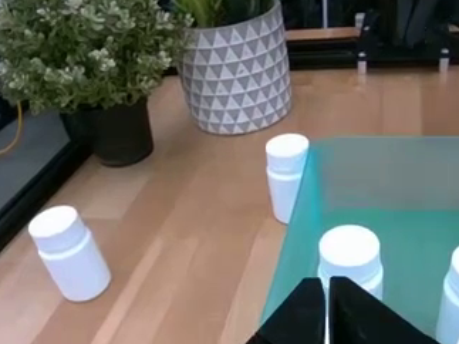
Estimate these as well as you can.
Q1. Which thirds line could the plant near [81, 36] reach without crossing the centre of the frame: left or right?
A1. Left

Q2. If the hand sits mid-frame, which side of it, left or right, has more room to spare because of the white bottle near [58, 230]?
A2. Right

